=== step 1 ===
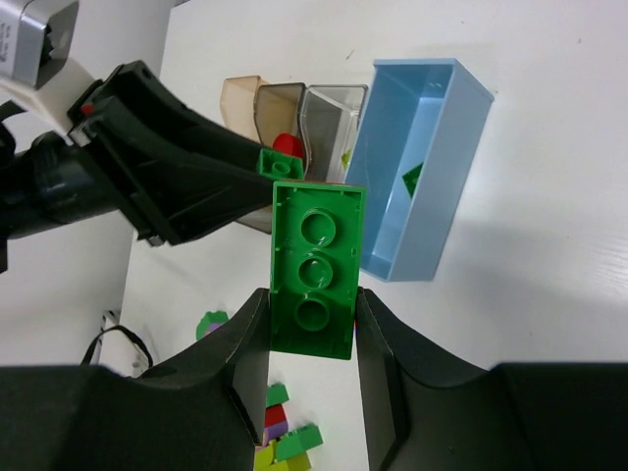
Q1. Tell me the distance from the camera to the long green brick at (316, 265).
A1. 13.6 centimeters

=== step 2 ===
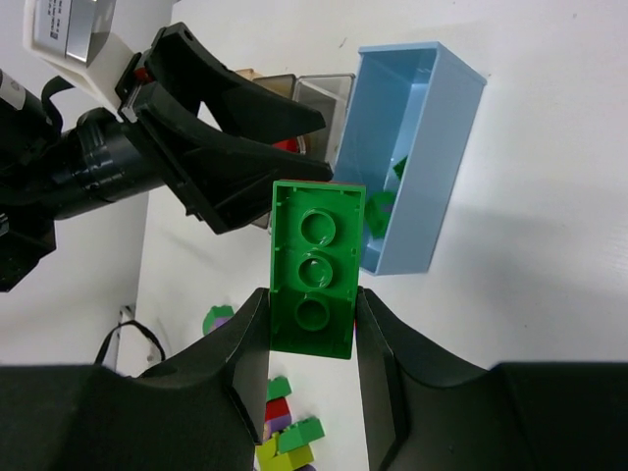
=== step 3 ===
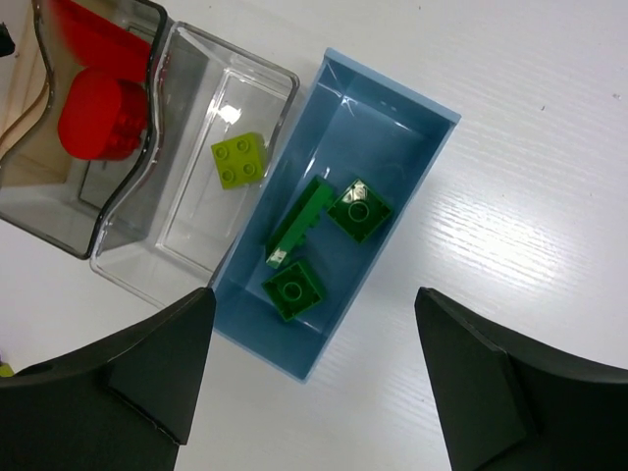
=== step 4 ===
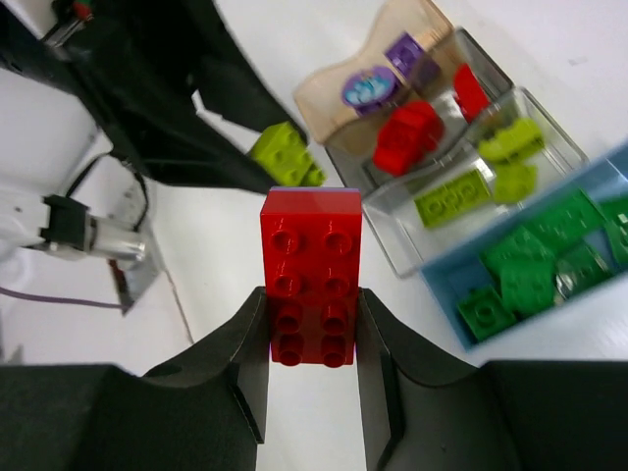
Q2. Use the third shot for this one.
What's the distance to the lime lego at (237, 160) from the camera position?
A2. 26.1 centimeters

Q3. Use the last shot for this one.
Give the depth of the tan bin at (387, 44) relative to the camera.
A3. 40.8 centimeters

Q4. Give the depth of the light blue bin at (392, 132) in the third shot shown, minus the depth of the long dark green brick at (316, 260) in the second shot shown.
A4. 12.4 centimeters

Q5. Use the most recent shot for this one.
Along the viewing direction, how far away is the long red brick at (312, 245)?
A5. 12.3 centimeters

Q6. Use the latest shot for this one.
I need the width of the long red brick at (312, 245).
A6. 3.1 centimeters

